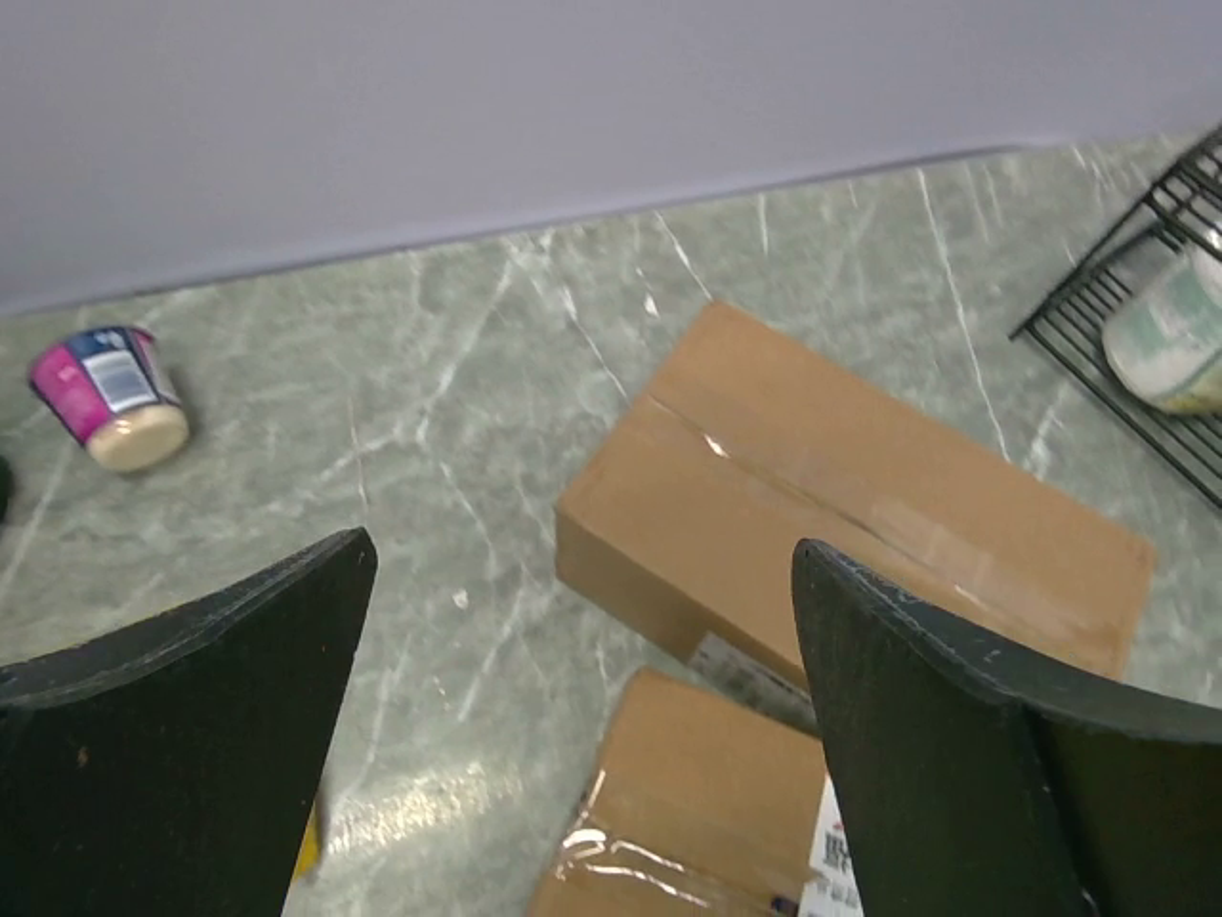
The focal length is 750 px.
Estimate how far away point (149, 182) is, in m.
0.455
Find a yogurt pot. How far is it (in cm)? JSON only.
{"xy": [104, 383], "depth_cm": 42.1}
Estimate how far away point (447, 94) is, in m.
0.465
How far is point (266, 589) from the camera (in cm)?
10.8
